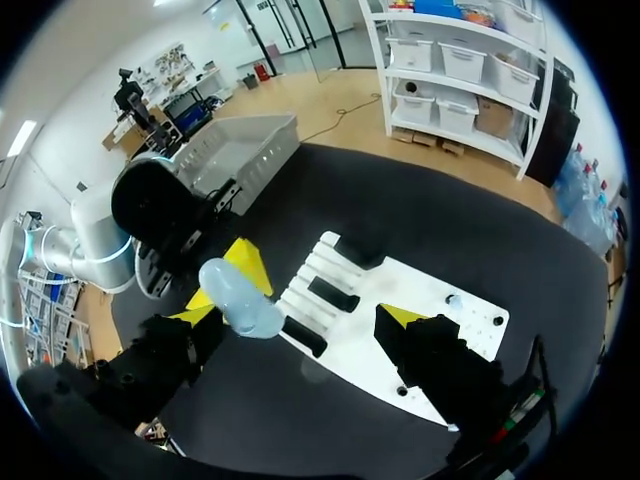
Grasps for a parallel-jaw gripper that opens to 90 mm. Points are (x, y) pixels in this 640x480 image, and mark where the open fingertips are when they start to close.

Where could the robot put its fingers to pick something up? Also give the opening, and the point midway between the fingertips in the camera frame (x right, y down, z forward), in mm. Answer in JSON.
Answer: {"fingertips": [[350, 273], [368, 244]], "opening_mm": 46, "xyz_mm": [67, 32, 262]}

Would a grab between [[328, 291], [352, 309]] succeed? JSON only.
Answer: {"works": false, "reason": "too_narrow"}

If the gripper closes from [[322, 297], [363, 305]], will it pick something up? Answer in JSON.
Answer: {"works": false, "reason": "finger_hits_object"}

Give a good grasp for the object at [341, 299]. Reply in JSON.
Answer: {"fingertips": [[326, 312], [344, 283]]}

